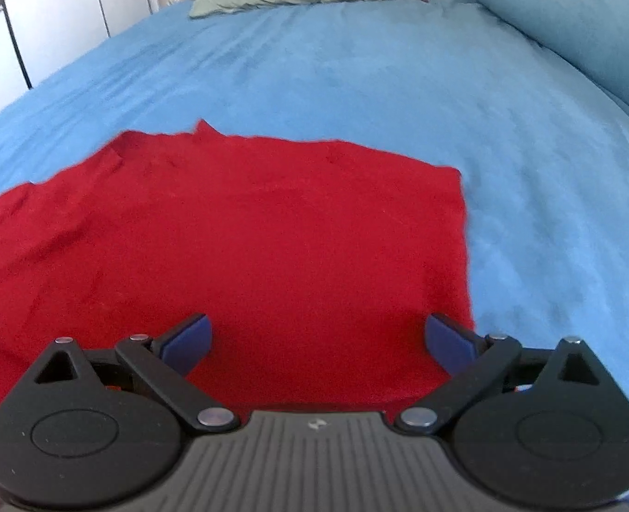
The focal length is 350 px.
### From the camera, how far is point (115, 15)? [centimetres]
101.1 cm

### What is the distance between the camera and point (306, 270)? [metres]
0.150 m

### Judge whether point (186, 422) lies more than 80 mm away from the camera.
no

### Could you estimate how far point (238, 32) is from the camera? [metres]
0.548 m

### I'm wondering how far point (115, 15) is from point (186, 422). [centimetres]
165.2 cm

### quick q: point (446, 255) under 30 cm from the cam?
yes

